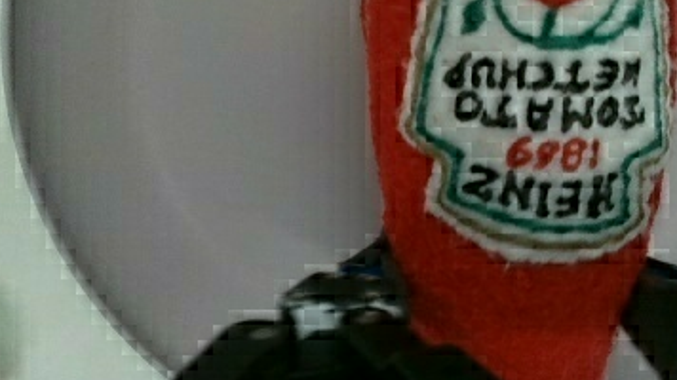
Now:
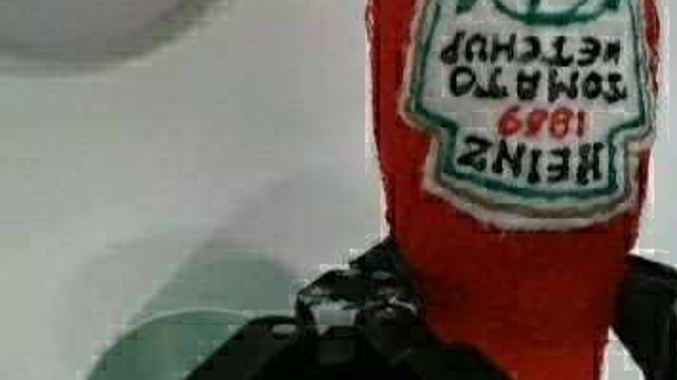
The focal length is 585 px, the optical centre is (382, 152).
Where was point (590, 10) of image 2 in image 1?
moved
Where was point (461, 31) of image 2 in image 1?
moved
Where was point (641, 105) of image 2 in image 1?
moved
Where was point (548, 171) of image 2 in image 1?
moved
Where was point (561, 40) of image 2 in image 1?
moved
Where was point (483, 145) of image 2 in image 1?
moved
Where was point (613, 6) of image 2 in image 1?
moved
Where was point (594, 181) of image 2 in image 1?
moved
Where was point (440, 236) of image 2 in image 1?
moved
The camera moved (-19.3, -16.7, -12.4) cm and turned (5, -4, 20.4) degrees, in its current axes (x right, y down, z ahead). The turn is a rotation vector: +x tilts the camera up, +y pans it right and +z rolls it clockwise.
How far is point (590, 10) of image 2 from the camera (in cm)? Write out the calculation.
In image 1: it moved, so can't triangulate
Estimated depth: about 12.5 cm
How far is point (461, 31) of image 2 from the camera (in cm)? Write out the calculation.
In image 1: it moved, so can't triangulate
Estimated depth: about 12.6 cm
